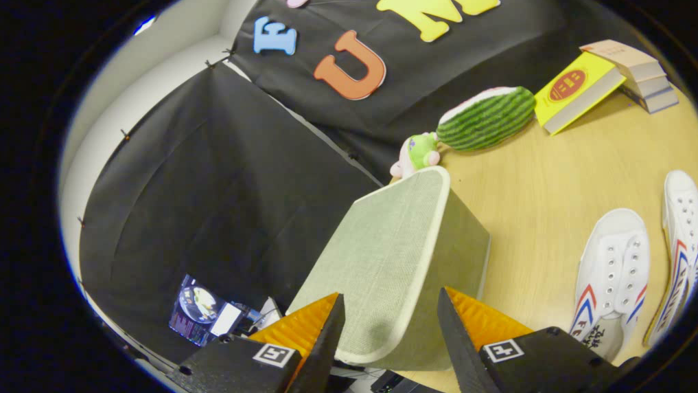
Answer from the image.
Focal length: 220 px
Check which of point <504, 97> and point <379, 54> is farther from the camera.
Point <379, 54>

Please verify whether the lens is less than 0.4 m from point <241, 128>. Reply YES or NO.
NO

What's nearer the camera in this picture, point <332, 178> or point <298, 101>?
Point <298, 101>

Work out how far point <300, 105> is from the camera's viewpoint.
0.972 m

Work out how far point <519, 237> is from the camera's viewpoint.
0.255 m

